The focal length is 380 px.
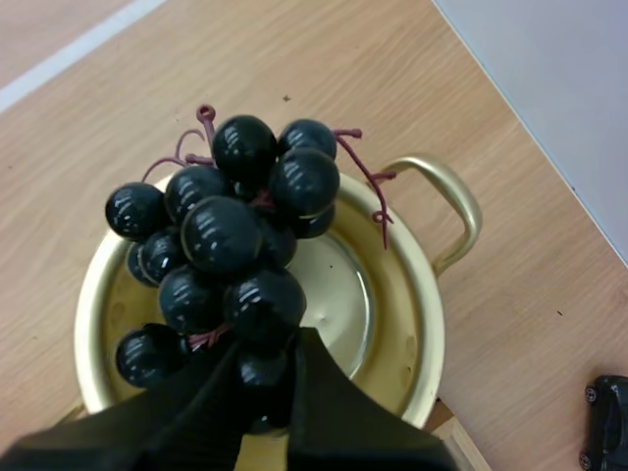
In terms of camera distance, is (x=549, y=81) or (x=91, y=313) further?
(x=549, y=81)

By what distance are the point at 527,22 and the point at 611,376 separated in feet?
0.745

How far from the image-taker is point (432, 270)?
0.543 feet

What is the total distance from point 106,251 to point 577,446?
29.5 cm

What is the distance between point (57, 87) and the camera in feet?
0.782

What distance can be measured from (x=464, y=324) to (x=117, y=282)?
0.199m

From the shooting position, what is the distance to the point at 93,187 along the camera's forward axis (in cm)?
23.7

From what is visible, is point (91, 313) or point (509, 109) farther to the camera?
point (509, 109)

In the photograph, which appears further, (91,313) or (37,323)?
(37,323)

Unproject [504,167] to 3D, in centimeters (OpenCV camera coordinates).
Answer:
(12.1, -4.6, 24.4)

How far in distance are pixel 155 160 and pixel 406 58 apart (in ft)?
0.565

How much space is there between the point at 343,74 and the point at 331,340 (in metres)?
0.167

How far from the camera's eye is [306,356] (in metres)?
0.096

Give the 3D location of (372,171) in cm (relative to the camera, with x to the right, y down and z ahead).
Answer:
(3.5, -4.3, 24.1)

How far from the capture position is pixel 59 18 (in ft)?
0.788

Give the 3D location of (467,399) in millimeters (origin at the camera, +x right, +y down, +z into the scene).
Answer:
(95, 102, 239)

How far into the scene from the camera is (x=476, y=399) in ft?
0.785

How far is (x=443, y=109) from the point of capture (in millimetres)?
244

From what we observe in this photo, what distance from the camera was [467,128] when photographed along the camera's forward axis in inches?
9.61

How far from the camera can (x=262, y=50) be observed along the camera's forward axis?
0.242 meters

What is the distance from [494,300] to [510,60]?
0.152 m
